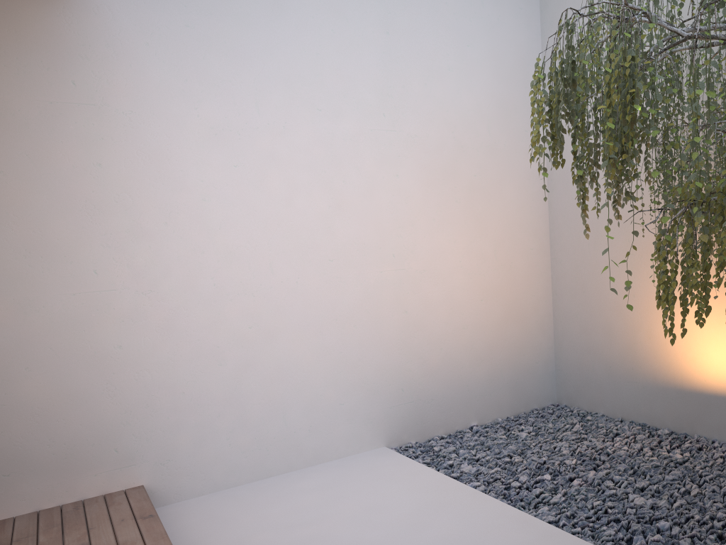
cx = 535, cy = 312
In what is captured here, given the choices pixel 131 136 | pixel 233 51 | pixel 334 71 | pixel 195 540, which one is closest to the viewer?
pixel 195 540

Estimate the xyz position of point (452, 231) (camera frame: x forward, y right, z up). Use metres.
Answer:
(4.09, -0.55, 0.56)

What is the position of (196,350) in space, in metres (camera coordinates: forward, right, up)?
(3.13, -1.76, -0.20)

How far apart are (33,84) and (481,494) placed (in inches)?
111

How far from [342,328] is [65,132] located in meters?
1.64

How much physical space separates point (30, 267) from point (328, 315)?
1387 millimetres

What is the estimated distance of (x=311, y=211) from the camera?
348 cm

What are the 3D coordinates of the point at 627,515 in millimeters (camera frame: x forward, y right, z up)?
(2703, 454, -918)

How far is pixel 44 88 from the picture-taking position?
106 inches

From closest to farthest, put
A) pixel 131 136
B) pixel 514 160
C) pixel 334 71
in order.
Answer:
pixel 131 136 < pixel 334 71 < pixel 514 160

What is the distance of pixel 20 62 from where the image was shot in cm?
265

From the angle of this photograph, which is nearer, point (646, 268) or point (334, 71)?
point (334, 71)

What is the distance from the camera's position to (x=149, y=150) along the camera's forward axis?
297cm

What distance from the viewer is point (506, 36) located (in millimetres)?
4295

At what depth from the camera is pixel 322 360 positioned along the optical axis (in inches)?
140

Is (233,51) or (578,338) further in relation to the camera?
(578,338)

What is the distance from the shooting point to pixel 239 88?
3208 mm

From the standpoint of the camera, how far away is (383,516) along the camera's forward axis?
2.78 m

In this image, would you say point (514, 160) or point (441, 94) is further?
point (514, 160)

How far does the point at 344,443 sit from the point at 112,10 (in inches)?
100

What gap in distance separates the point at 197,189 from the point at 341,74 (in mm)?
1078

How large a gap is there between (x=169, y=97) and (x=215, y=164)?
374 mm

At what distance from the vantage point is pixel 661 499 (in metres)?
2.85
